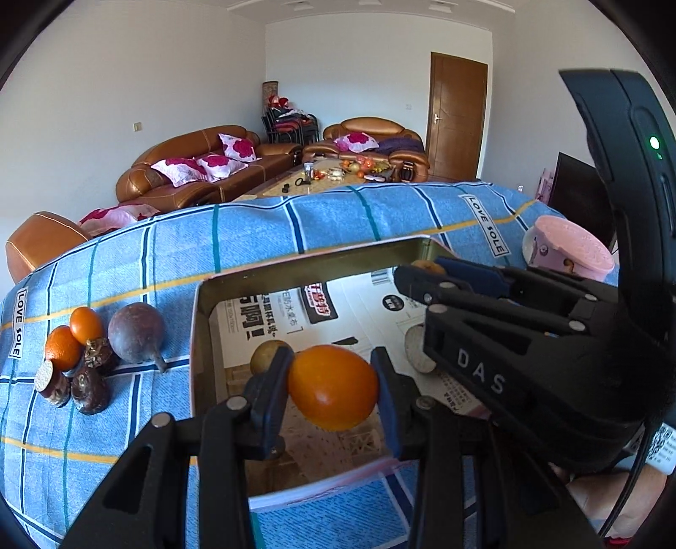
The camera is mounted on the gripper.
[request] I need to know which of the spot at pixel (x=289, y=87) and the spot at pixel (x=248, y=165) is farther from the camera. Use a full sentence.
[reply] In terms of distance to the camera, between the spot at pixel (x=289, y=87) and the spot at pixel (x=248, y=165) the larger belongs to the spot at pixel (x=289, y=87).
[request] How far away from the viewer does the spot at pixel (x=383, y=73) sit? Round it. Use a full sentence.
[reply] In this image, the depth of the spot at pixel (x=383, y=73) is roughly 2.8 m.
[request] Estimate the camera's range to the spot at pixel (x=268, y=80). Round it. Use a full sentence.
[reply] In this image, the depth of the spot at pixel (x=268, y=80) is roughly 3.2 m.
[request] If I drew a straight line from the spot at pixel (x=167, y=163) to the spot at pixel (x=248, y=165), how long would it be? Round it. Use a full sentence.
[reply] The spot at pixel (x=167, y=163) and the spot at pixel (x=248, y=165) are 0.9 m apart.
[request] How far back from the lens is the spot at pixel (x=320, y=319)? Round it. Use a full sentence.
[reply] Along the camera's viewing axis, the spot at pixel (x=320, y=319) is 0.2 m out.
